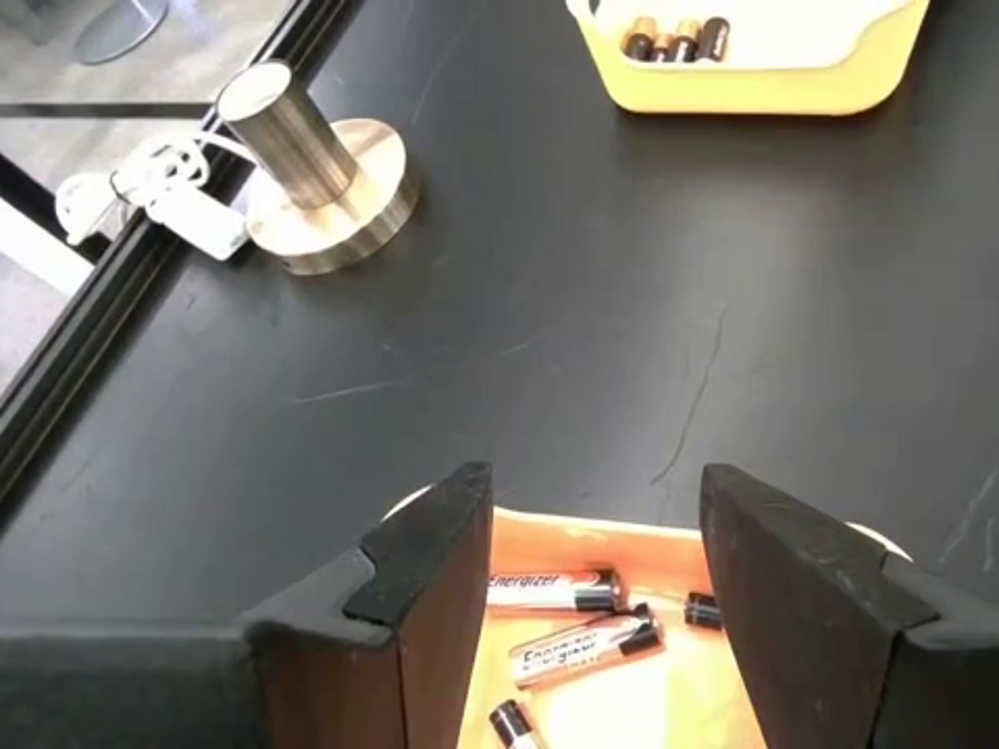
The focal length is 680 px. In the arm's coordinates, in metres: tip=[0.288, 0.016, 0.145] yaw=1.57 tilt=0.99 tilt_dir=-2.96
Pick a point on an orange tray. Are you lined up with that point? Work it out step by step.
Orange tray: at (667, 700)
Spot straight below the gripper: (687, 683)
Gap right in the picture ≈ -0.008 m
Gap up in the picture ≈ -0.005 m
Picture right, in the arm's axes = (cos(yaw), sin(yaw)) = (cos(1.57), sin(1.57)) = (0.001, 1.000)
Picture up, in the arm's axes = (-sin(yaw), cos(yaw)) = (-1.000, 0.001)
Move = gap right * picture right + gap up * picture up = -0.008 * (0.001, 1.000) + (-0.005) * (-1.000, 0.001) = (0.005, -0.008) m
Goal = tip + move = (0.288, 0.016) + (0.005, -0.008) = (0.293, 0.008) m
Distance to move = sqrt(0.005^2 + (-0.008)^2) = 0.009 m
Lined up (within 0.02 m)? 0.009 < 0.02, so yes
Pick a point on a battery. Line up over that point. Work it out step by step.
Battery: at (598, 643)
Spot straight below the gripper: (687, 683)
Gap right in the picture ≈ -0.028 m
Gap up in the picture ≈ 0.012 m
Picture right, in the arm's axes = (cos(yaw), sin(yaw)) = (cos(1.57), sin(1.57)) = (0.001, 1.000)
Picture up, in the arm's axes = (-sin(yaw), cos(yaw)) = (-1.000, 0.001)
Move = gap right * picture right + gap up * picture up = -0.028 * (0.001, 1.000) + 0.012 * (-1.000, 0.001) = (-0.012, -0.028) m
Goal = tip + move = (0.288, 0.016) + (-0.012, -0.028) = (0.276, -0.012) m
Distance to move = sqrt((-0.012)^2 + (-0.028)^2) = 0.030 m
Lined up before the move (within 0.02 m)? 0.030 >= 0.02, so no
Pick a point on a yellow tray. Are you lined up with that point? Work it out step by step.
Yellow tray: at (843, 59)
Spot straight below the gripper: (687, 683)
Gap right in the picture ≈ 0.113 m
Gap up in the picture ≈ 0.265 m
Picture right, in the arm's axes = (cos(yaw), sin(yaw)) = (cos(1.57), sin(1.57)) = (0.001, 1.000)
Picture up, in the arm's axes = (-sin(yaw), cos(yaw)) = (-1.000, 0.001)
Move = gap right * picture right + gap up * picture up = 0.113 * (0.001, 1.000) + 0.265 * (-1.000, 0.001) = (-0.265, 0.113) m
Goal = tip + move = (0.288, 0.016) + (-0.265, 0.113) = (0.023, 0.129) m
Distance to move = sqrt((-0.265)^2 + 0.113^2) = 0.288 m
Lined up (within 0.02 m)? 0.288 >= 0.02, so no
